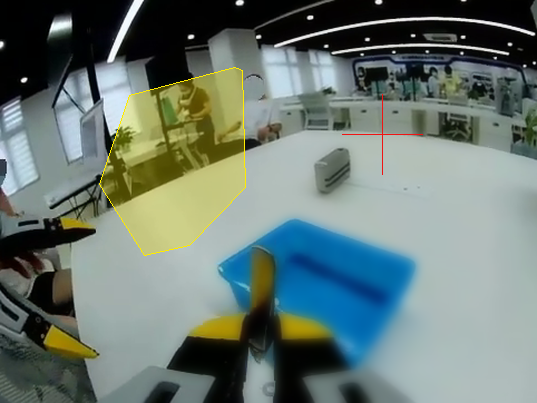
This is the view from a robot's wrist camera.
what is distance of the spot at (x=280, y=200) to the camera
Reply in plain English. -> From where the picture was taken, the spot at (x=280, y=200) is about 489 mm away.
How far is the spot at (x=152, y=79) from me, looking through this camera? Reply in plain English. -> The camera is separated from the spot at (x=152, y=79) by 1644 mm.
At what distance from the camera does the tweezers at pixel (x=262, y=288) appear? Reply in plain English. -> Seen from the camera, the tweezers at pixel (x=262, y=288) lies at a depth of 80 mm.
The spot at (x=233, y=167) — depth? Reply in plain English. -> Looking through the camera, the spot at (x=233, y=167) is about 771 mm away.
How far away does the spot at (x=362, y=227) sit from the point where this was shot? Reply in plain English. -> The distance from the camera to the spot at (x=362, y=227) is 347 mm.
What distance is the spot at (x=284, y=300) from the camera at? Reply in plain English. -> The spot at (x=284, y=300) is at a depth of 243 mm.
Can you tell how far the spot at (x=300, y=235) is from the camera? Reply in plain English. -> Relative to the camera, the spot at (x=300, y=235) sits at a depth of 291 mm.
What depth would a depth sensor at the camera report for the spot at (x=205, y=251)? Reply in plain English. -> From the lens, the spot at (x=205, y=251) is about 355 mm away.
